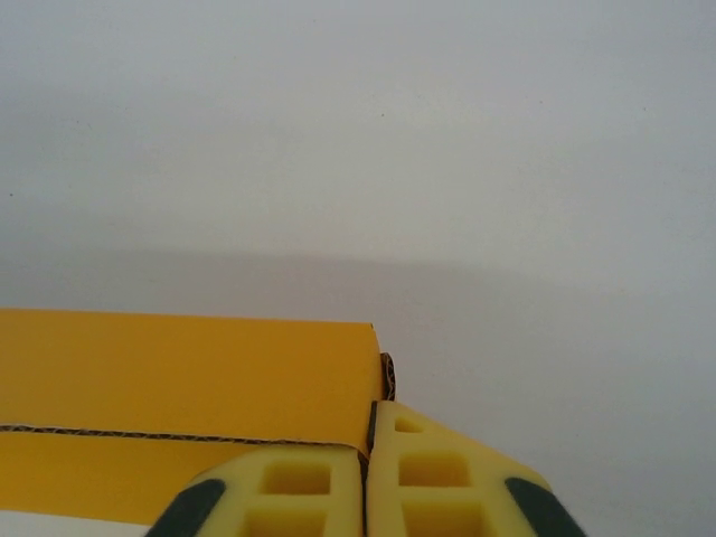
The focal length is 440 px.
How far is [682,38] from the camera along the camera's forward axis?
0.28 meters

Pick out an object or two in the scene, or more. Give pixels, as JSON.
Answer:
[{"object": "box", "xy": [190, 375]}]

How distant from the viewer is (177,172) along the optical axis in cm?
27.2

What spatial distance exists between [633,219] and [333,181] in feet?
0.54

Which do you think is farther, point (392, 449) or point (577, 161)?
point (577, 161)

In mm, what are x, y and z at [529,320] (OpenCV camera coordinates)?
(81, 25, 210)

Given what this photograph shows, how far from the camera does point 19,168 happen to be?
287mm

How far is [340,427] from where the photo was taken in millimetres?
82

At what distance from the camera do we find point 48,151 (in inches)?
11.48

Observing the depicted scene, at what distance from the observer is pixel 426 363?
0.672ft

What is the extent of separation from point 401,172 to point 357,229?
0.05 metres

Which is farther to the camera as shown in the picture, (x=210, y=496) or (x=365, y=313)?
(x=365, y=313)

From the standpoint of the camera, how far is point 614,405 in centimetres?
18.9

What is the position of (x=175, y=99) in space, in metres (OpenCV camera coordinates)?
(-0.130, -0.118, 0.303)

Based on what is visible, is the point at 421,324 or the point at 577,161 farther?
the point at 577,161

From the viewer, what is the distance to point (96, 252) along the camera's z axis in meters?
0.25

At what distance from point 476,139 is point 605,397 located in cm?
15.8

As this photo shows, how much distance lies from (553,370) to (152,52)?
34.9 centimetres
